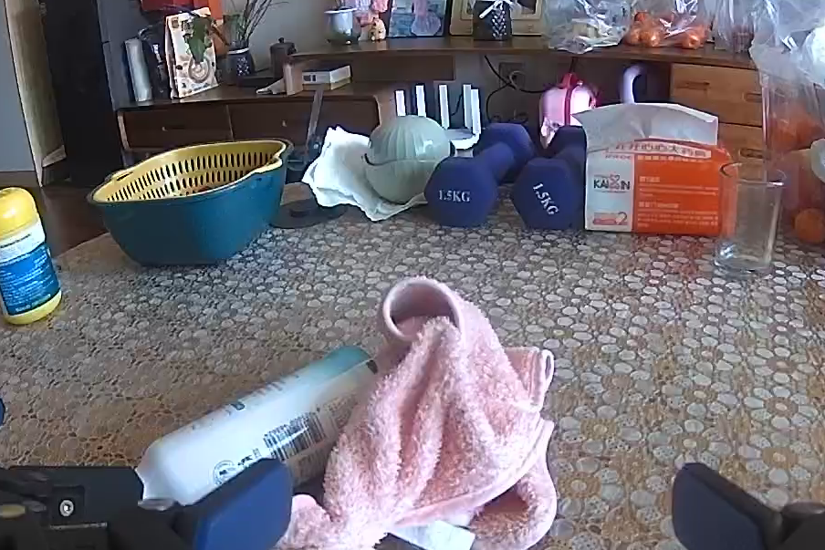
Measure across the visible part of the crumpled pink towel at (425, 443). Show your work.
Real size: about 9.6 cm
Endpoints: (352, 411), (556, 500)
Apparent size = sqrt((556 - 352)^2 + (500 - 411)^2) = 223 px
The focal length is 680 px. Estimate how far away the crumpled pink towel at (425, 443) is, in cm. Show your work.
Depth = focal length * real size / apparent size = 680 * 9.6 / 223 = 29.3 cm
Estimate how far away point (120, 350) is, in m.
0.45
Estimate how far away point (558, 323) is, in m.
0.46
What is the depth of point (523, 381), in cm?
34.9
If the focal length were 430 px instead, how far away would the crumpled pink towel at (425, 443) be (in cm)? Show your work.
Depth = focal length * real size / apparent size = 430 * 9.6 / 223 = 18.5 cm
